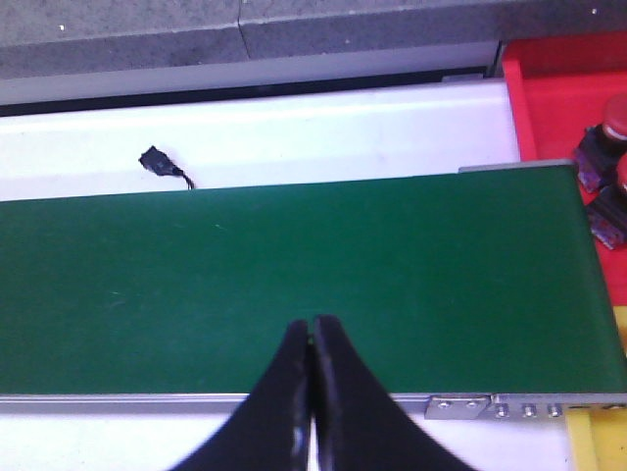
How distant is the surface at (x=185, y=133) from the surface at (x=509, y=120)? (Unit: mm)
~306 mm.
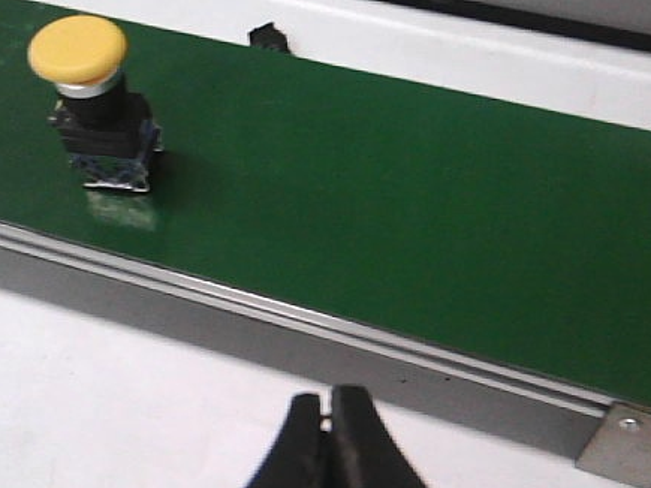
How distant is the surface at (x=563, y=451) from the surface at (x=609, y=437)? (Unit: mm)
~42 mm.
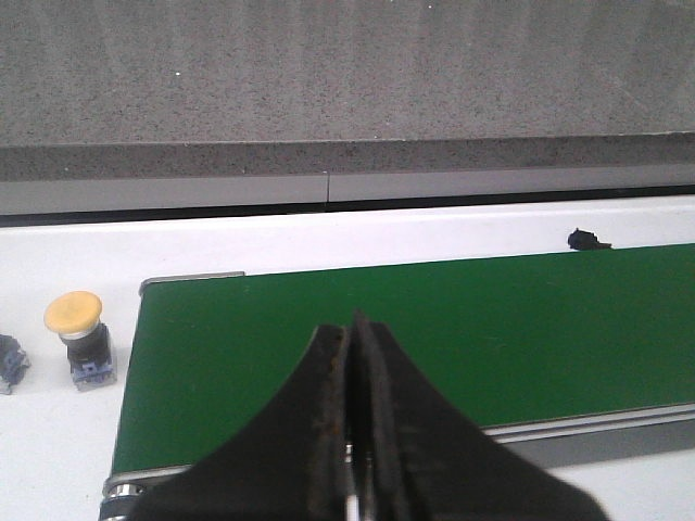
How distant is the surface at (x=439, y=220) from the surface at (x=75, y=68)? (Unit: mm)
~448 mm.
